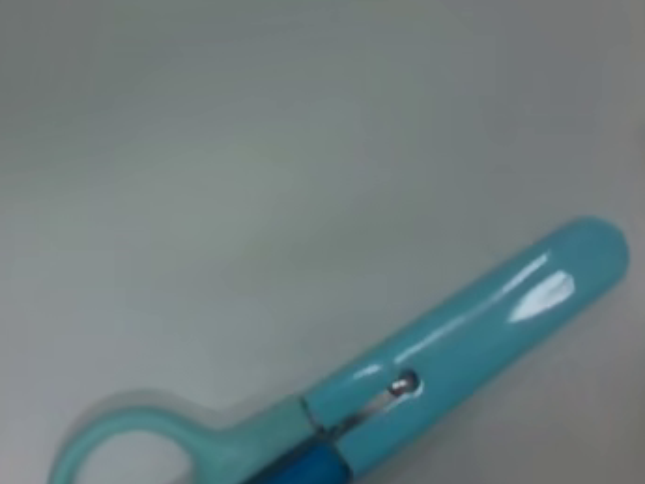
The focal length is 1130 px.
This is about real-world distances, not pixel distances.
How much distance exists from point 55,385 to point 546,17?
12.3 centimetres

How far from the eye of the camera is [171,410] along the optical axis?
22.0 centimetres

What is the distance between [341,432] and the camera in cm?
21.3

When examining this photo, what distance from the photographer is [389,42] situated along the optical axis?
0.23 metres

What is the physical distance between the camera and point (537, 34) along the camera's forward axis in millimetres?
232

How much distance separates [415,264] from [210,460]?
2.16 inches

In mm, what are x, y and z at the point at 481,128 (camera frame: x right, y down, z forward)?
(32, -23, 229)

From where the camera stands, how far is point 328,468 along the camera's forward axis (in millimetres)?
212

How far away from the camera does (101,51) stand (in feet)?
0.76

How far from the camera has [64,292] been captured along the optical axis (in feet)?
0.73

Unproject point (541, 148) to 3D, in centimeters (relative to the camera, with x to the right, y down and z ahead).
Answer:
(4.3, -1.9, 22.8)

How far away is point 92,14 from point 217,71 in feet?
0.10

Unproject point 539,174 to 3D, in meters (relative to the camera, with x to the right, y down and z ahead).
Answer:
(0.043, -0.013, 0.227)

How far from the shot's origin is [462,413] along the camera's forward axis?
0.721 ft

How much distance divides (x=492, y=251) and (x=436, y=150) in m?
0.02

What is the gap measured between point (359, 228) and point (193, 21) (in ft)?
0.18

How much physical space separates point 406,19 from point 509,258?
0.05m

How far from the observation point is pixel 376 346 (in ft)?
0.72
